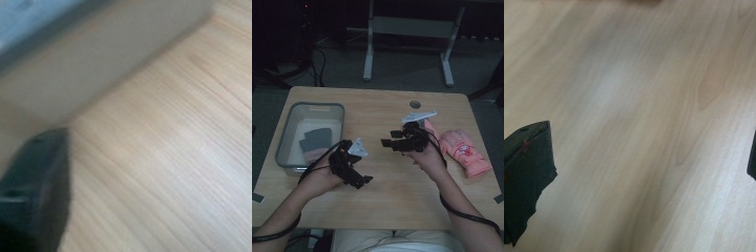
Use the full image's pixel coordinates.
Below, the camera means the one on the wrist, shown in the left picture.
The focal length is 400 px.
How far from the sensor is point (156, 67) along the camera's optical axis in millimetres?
313

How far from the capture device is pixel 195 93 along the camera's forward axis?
0.950 ft

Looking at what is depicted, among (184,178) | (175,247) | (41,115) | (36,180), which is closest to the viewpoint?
(36,180)

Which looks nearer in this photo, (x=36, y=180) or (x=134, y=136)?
(x=36, y=180)

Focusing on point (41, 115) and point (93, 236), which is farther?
point (41, 115)

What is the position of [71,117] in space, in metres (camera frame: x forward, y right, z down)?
(0.296, -0.040, -0.006)

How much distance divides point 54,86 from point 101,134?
47 mm

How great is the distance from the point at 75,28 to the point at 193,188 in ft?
0.40

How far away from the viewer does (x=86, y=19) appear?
9.50 inches

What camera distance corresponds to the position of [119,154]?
272 millimetres

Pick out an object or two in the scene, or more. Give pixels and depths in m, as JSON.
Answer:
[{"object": "bin", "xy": [41, 32], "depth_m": 0.229}]

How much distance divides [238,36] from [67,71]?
0.458 feet

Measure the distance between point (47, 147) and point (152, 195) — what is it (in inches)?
6.44

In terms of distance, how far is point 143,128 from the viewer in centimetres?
28.0

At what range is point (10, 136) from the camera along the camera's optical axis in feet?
0.88

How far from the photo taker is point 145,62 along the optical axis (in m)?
0.31

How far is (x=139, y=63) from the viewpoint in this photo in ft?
1.02

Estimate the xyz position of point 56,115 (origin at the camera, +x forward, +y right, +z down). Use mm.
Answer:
(285, -49, -7)
